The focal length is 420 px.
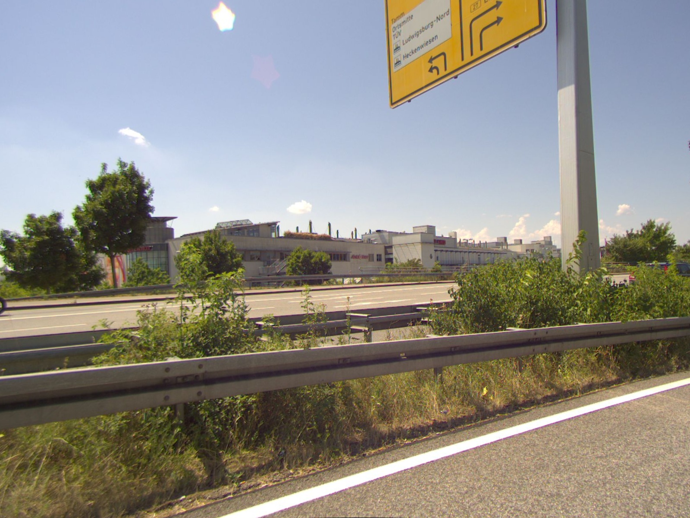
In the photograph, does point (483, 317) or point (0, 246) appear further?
point (0, 246)

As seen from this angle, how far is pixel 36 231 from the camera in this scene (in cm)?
2975

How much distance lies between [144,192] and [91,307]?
13.7 meters

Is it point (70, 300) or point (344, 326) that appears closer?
point (344, 326)

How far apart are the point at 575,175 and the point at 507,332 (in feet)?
12.9

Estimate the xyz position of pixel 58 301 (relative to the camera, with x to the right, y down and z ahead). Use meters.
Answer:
(-11.43, 1.62, 17.46)

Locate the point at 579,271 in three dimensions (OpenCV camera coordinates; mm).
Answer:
(3914, 199, 6910)

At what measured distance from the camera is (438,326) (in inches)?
226

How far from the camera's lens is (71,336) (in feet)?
28.4

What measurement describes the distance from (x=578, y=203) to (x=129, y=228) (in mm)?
25543

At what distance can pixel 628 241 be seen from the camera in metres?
53.0

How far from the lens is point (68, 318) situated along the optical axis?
1163 centimetres

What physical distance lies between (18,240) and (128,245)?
32.8 feet

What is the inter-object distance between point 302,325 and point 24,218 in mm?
33395

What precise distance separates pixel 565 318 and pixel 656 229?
197ft

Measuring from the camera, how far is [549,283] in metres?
6.32

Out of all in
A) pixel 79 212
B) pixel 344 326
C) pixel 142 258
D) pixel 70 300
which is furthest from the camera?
pixel 142 258

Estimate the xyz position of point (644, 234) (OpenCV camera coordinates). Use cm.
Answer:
(3891, -304, 5361)

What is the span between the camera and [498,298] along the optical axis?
19.8ft

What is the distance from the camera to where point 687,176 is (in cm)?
1537

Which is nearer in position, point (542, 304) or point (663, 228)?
point (542, 304)

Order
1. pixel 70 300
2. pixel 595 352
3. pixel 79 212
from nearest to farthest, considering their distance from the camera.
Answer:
pixel 595 352 < pixel 70 300 < pixel 79 212

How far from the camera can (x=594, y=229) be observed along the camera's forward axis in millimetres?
7520
